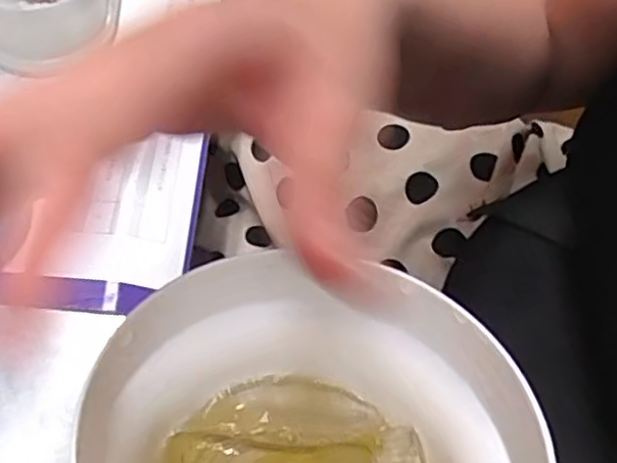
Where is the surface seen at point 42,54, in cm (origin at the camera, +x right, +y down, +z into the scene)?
(-18.1, -12.0, 40.9)

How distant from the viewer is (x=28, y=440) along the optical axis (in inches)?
11.81

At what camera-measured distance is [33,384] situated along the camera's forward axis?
0.314 m

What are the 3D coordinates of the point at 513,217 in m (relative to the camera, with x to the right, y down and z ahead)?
(0.113, -0.009, 0.375)

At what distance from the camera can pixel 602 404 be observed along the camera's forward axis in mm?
243

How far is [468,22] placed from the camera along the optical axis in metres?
0.277

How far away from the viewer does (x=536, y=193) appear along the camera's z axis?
0.392 meters

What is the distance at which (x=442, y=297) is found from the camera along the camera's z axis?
0.194m

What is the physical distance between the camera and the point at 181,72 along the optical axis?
0.518 feet

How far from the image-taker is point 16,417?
0.305m

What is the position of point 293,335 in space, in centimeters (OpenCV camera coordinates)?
(-0.6, 3.5, 22.4)

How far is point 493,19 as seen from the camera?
0.296 m

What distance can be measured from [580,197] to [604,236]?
0.039 meters
